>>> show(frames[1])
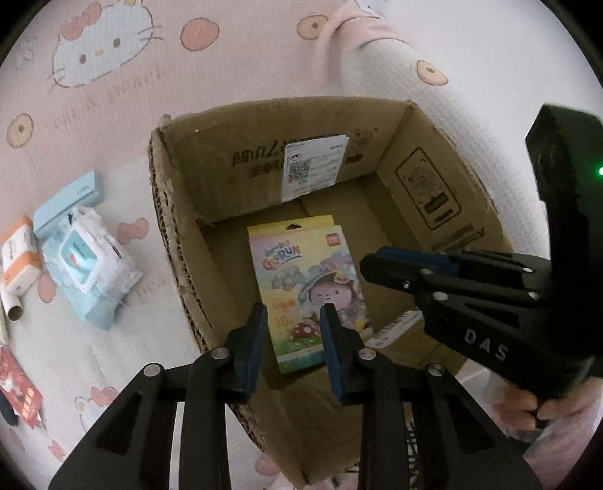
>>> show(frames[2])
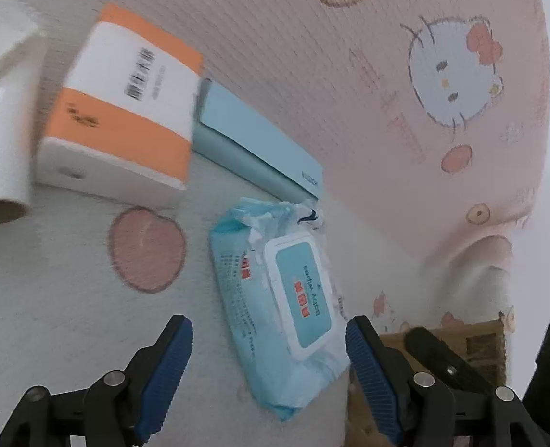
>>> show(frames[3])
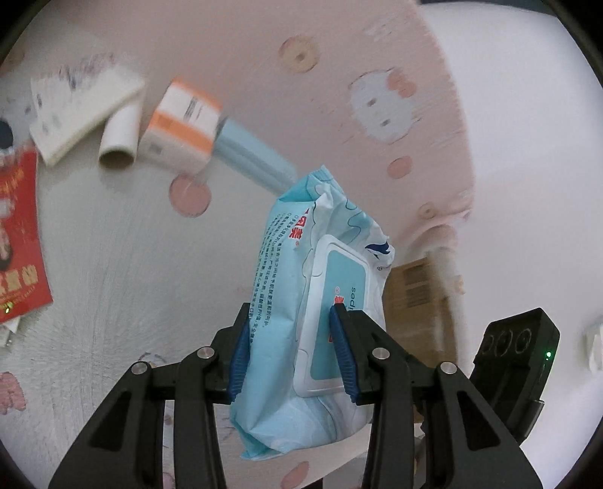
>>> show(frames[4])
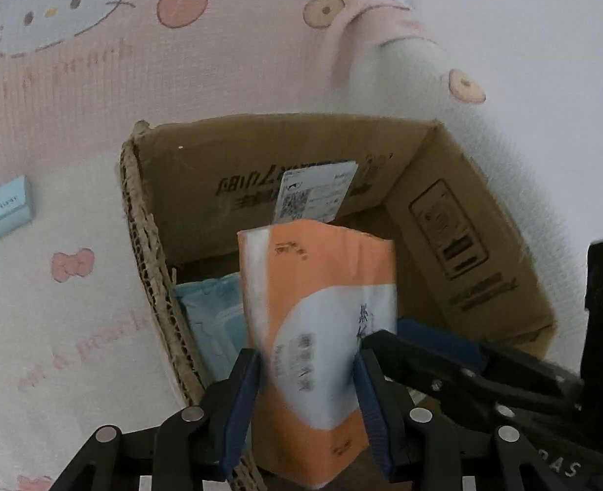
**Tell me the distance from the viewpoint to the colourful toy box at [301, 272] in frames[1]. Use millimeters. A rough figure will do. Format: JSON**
{"value_mm": 291}

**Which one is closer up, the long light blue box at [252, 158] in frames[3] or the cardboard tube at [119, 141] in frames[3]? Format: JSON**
{"value": "cardboard tube"}

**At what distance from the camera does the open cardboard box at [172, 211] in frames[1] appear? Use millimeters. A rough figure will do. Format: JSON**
{"value_mm": 110}

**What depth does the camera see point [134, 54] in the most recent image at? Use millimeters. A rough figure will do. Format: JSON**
{"value_mm": 276}

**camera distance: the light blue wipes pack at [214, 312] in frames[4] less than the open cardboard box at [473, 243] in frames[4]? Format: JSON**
{"value": true}

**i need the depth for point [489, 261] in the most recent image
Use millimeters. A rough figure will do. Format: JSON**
{"value_mm": 269}

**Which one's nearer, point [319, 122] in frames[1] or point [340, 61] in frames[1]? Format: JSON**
{"value": "point [319, 122] in frames[1]"}

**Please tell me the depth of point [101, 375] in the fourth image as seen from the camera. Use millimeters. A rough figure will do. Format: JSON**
{"value_mm": 220}

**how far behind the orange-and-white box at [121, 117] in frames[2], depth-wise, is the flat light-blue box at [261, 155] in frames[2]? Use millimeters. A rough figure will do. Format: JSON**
{"value_mm": 111}

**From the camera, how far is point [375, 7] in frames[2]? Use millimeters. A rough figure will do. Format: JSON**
{"value_mm": 206}

